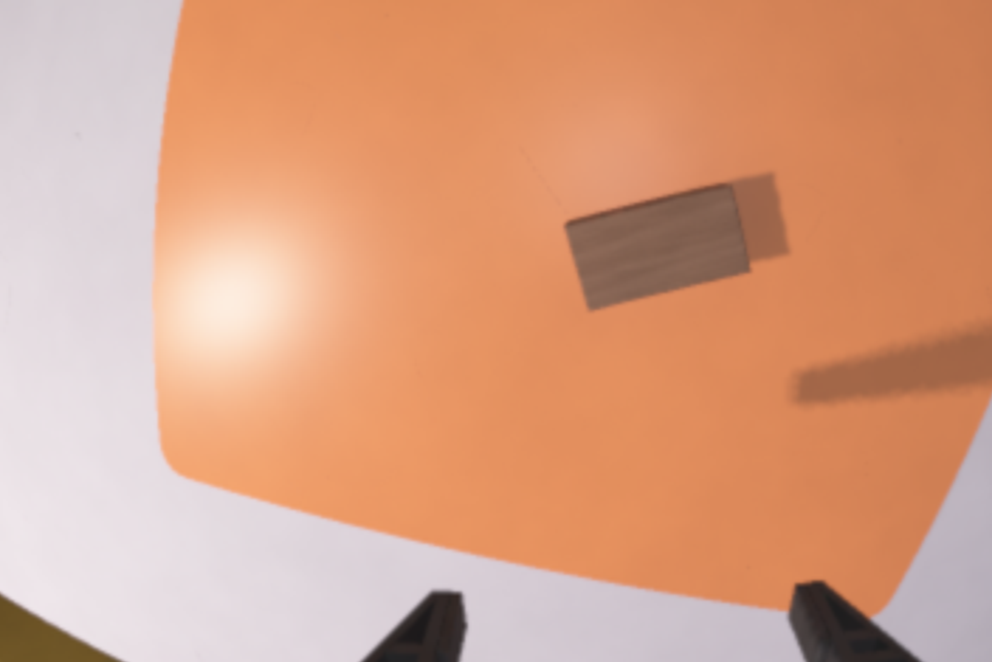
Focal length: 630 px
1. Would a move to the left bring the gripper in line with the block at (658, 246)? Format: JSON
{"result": false}
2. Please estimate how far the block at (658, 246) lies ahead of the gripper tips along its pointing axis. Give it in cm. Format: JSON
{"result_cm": 7.6}
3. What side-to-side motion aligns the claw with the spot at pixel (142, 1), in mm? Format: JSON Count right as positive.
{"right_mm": -168}
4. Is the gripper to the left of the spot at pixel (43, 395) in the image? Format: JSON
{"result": false}
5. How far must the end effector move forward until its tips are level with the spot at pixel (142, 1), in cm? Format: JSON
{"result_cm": 9.8}
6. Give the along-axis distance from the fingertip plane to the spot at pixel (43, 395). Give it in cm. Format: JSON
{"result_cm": 10.4}
